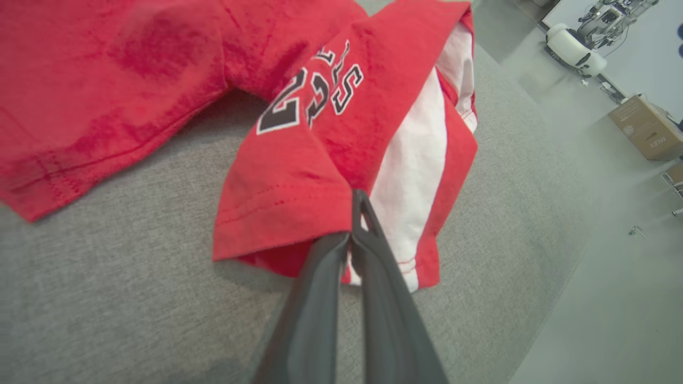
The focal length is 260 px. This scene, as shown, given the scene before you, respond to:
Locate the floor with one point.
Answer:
(587, 294)

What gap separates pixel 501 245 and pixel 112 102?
0.854 ft

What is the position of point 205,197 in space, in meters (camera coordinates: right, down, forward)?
(-0.064, 0.007, 0.122)

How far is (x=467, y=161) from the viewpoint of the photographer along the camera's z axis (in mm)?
152

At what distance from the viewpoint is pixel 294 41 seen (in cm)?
12.6

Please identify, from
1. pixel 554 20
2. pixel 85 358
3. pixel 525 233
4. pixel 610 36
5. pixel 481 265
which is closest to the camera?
pixel 85 358

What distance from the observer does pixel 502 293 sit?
0.589 ft

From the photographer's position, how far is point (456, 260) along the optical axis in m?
0.175

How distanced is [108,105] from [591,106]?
8.734 feet

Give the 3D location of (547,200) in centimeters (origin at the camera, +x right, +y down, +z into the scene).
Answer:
(21.7, 1.8, 26.6)

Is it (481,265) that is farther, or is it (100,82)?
(481,265)

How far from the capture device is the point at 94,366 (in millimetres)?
83

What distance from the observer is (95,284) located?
0.301ft

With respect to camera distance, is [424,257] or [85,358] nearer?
[85,358]

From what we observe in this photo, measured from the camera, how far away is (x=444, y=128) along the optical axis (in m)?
0.145

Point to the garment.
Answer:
(288, 176)

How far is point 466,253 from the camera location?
0.599ft

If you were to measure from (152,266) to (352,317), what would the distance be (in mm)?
91

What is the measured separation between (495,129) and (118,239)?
1.073 ft
